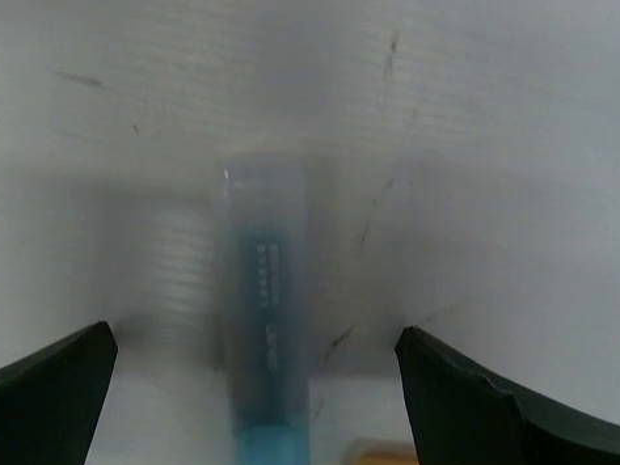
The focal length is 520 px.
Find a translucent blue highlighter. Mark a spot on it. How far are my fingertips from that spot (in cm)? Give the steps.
Where the fingertips would meet: at (255, 337), depth ≈ 14.9 cm
Translucent blue highlighter: at (264, 207), depth ≈ 13.5 cm
Forward = object depth − fingertip depth = 13.5 − 14.9 = -1.4 cm
Right of the fingertips ≈ 0.3 cm
Down from the fingertips ≈ -3.6 cm
Total distance = √(forward² + right² + down²) = √((-1.4)² + 0.3² + (-3.6)²) = 3.9 cm
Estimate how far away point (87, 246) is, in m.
0.141
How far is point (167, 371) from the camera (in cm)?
15.6
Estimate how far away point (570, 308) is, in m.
0.145
